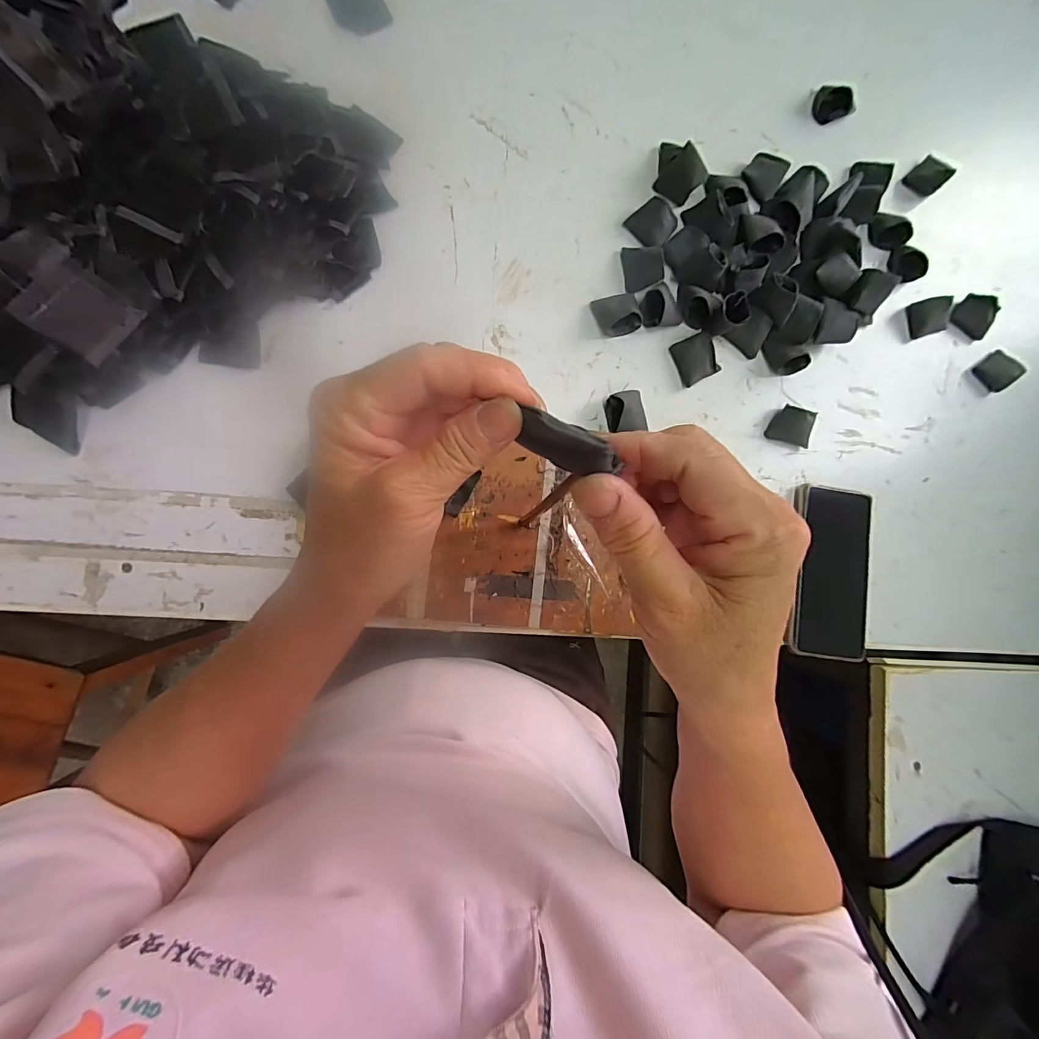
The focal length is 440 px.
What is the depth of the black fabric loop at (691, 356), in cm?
41.9
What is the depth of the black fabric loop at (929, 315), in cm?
45.2
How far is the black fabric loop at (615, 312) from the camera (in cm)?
40.8
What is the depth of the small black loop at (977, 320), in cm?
45.8
